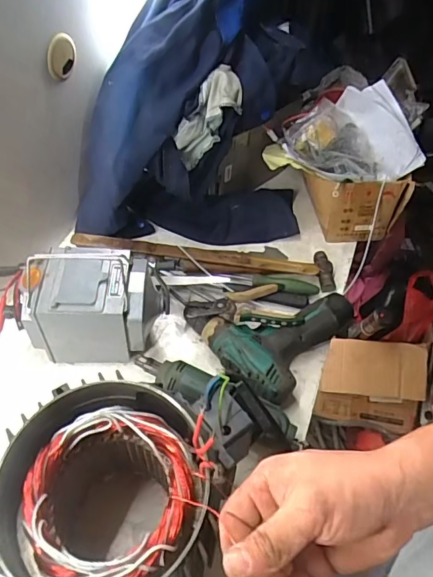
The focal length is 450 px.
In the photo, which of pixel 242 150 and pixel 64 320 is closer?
pixel 64 320

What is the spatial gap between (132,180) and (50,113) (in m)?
0.147

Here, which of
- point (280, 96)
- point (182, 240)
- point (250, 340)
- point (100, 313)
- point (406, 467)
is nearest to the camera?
point (406, 467)

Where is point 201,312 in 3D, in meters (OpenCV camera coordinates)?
(-0.022, 0.032, 0.643)

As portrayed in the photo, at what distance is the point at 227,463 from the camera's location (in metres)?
0.425

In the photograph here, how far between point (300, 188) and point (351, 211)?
0.144 metres

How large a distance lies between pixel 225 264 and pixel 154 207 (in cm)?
15.9

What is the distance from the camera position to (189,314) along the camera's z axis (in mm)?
644

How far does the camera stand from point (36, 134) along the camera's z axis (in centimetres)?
65.0

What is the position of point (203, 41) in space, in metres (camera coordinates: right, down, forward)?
(-0.019, -0.339, 0.605)

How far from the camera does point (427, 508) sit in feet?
0.961

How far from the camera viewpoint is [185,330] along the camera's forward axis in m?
0.682

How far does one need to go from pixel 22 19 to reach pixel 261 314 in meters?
0.477

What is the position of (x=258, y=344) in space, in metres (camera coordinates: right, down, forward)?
(0.056, 0.075, 0.615)

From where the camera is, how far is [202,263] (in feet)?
2.383

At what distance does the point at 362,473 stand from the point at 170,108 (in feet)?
1.711

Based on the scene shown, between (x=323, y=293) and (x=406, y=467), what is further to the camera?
(x=323, y=293)

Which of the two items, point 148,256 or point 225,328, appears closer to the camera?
point 225,328

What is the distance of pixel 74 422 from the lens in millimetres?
402

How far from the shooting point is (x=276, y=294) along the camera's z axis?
70.6 cm

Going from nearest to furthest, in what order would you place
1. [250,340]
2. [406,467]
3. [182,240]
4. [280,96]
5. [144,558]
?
[406,467]
[144,558]
[250,340]
[280,96]
[182,240]

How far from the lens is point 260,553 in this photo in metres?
0.268

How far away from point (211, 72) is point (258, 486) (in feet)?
1.784
